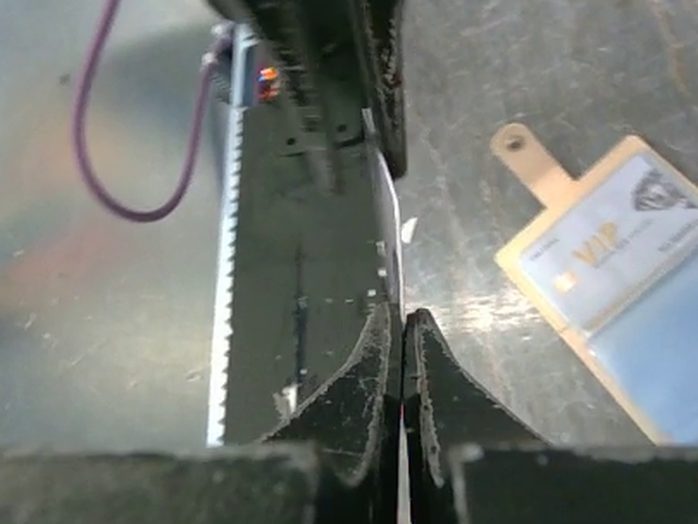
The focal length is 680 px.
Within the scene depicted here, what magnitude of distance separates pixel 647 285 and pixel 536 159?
9.9 cm

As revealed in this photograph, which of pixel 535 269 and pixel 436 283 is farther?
pixel 436 283

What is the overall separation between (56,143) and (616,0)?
47.6 centimetres

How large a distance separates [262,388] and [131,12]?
38.2cm

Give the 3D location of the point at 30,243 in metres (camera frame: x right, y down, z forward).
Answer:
(-0.266, -0.016, 0.590)

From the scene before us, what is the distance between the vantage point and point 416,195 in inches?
16.61

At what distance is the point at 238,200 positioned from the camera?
19.12 inches

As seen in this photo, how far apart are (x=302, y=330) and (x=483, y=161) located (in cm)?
15.4

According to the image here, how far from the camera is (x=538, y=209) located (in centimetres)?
37.9

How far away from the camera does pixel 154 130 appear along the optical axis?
0.555 m

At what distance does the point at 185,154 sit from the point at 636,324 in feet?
1.162

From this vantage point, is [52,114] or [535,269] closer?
[535,269]

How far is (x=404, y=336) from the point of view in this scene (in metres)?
0.125

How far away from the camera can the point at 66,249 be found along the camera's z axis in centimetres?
56.5

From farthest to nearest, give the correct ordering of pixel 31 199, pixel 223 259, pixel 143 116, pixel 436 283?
pixel 31 199, pixel 143 116, pixel 223 259, pixel 436 283

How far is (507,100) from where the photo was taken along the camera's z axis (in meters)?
0.408

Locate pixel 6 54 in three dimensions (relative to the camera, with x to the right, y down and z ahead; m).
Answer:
(-0.340, -0.208, 0.697)

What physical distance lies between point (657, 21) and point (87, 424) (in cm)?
46.2

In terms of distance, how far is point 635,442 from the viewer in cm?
32.1

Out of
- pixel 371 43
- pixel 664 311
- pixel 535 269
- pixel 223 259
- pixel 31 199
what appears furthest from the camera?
pixel 31 199

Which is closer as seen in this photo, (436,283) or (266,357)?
(436,283)

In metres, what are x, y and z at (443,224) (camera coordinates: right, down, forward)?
(0.058, -0.023, 0.406)

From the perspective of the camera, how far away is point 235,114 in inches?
20.25
